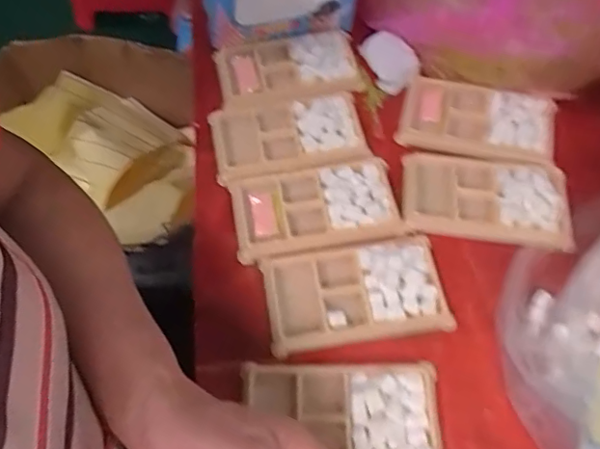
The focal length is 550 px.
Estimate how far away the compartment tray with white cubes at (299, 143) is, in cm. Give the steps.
Edge pixels: (213, 147), (358, 119)
Actual span ≈ 13.6 cm
Span in pixels = √((358 - 213)² + (147 - 119)²) = 148 px
Distance = focal length · actual span / span in pixels = 550 · 13.6 / 148 = 50.5 cm
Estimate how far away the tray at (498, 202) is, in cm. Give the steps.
Edge pixels: (402, 192), (569, 209)
Actual span ≈ 14.2 cm
Span in pixels = √((569 - 402)² + (209 - 192)²) = 168 px
Distance = focal length · actual span / span in pixels = 550 · 14.2 / 168 = 46.5 cm
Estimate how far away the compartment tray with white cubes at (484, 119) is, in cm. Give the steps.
Edge pixels: (401, 109), (554, 134)
Actual span ≈ 14.4 cm
Span in pixels = √((554 - 401)² + (134 - 109)²) = 155 px
Distance = focal length · actual span / span in pixels = 550 · 14.4 / 155 = 51.1 cm
